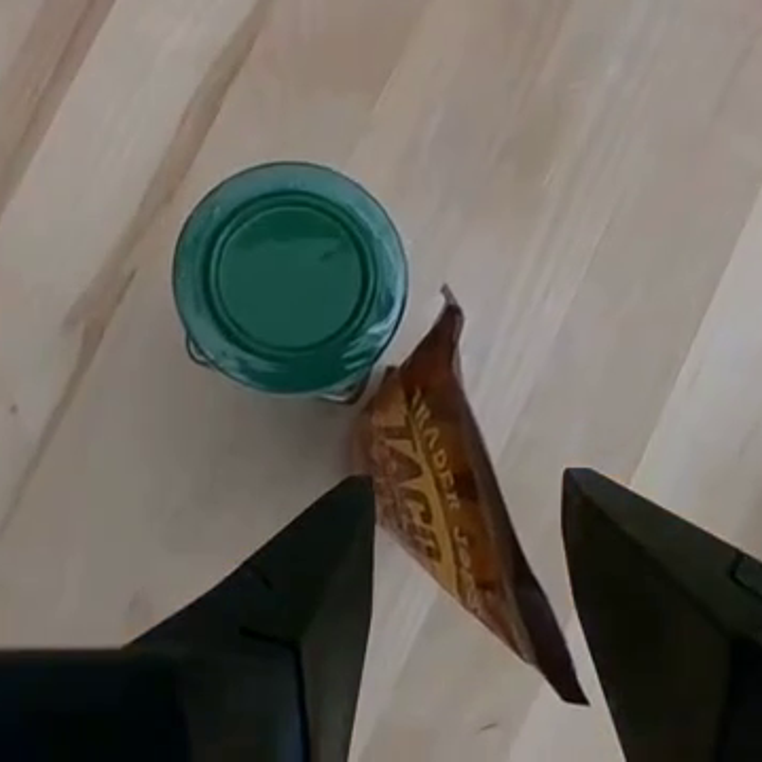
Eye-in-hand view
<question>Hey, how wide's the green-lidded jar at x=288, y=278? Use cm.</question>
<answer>That'd be about 4.4 centimetres.</answer>
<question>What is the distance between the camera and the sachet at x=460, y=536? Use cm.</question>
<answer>About 13.7 centimetres.</answer>
